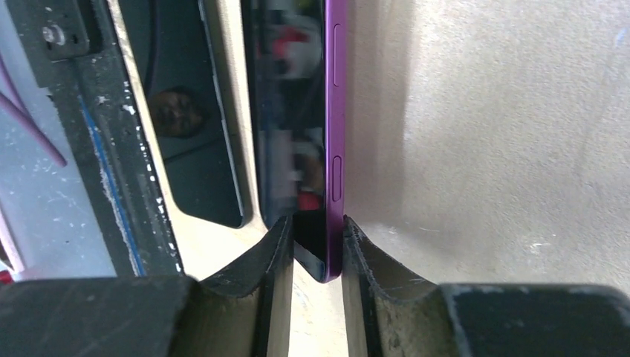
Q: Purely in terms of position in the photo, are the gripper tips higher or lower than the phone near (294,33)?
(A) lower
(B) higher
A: A
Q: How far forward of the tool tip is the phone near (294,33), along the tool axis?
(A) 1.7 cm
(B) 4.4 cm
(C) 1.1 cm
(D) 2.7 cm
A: B
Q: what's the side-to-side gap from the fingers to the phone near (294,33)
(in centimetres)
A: 0.8 cm to the left
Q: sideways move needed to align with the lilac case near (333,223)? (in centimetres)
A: 0.7 cm to the right
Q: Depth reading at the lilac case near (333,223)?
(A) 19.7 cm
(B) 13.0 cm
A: B
